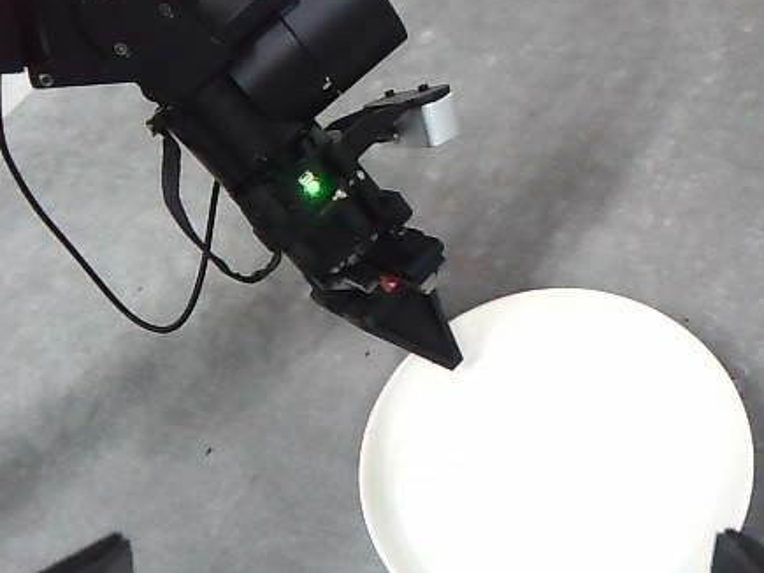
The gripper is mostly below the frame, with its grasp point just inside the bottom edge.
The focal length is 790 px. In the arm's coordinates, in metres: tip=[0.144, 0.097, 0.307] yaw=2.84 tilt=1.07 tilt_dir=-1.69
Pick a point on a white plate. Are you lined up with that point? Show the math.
White plate: pixel (557, 466)
Going straight down, the gripper lands: below the picture
Error right in the picture ≈ -0.011 m
Error up in the picture ≈ 0.176 m
Picture right, in the arm's axes = (cos(yaw), sin(yaw)) = (cos(2.84), sin(2.84)) = (-0.955, 0.297)
Picture up, in the arm's axes = (-sin(yaw), cos(yaw)) = (-0.297, -0.955)
Move = error right * picture right + error up * picture up = -0.011 * (-0.955, 0.297) + 0.176 * (-0.297, -0.955) = (-0.042, -0.171) m
New position = tip + move = (0.144, 0.097) + (-0.042, -0.171) = (0.102, -0.074) m
Length of the move = sqrt((-0.042)^2 + (-0.171)^2) = 0.176 m
Lined up (within 0.02 m)? 0.176 >= 0.02, so no
